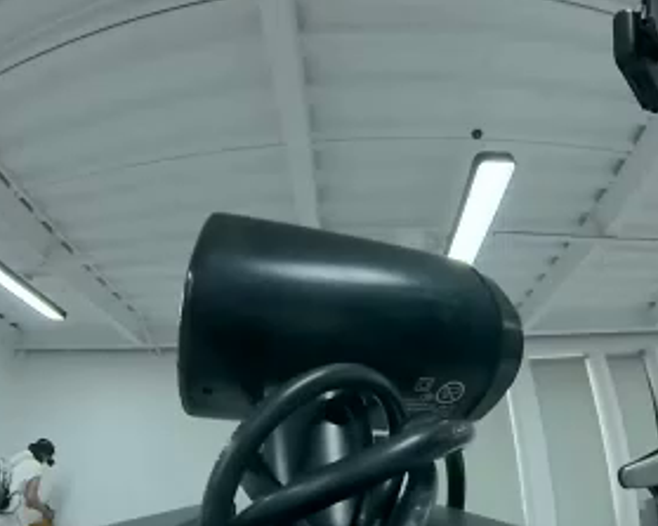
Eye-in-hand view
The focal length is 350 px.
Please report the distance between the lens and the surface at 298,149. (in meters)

Maybe 1.69 meters.

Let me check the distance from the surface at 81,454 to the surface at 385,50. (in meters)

About 4.19 meters, straight-line.

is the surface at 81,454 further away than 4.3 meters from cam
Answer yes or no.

No

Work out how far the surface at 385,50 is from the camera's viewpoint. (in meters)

Maybe 1.50 meters.

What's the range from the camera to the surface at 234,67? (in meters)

1.53 meters from the camera.

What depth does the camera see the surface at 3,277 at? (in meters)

The depth is 2.05 meters.

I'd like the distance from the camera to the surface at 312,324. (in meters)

Around 0.11 meters.

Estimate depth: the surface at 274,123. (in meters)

Around 1.78 meters.

